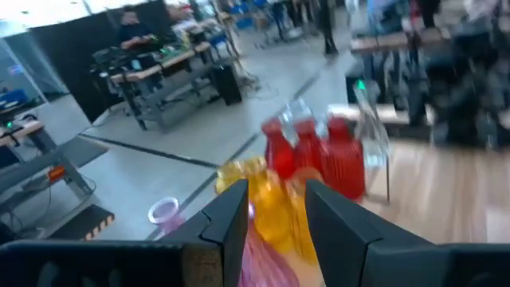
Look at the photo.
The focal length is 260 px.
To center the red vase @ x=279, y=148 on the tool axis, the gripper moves 2.7 centimetres right and 9.8 centimetres down.
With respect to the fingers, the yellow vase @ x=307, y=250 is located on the right.
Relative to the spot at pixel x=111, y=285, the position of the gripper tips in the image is higher.
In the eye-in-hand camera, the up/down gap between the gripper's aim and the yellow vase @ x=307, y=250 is 16.5 centimetres down.
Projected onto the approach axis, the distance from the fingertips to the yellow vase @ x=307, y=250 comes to 14.7 centimetres.
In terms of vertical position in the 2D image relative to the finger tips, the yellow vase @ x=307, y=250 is further down.
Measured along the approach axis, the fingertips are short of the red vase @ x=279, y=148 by 31.2 centimetres.
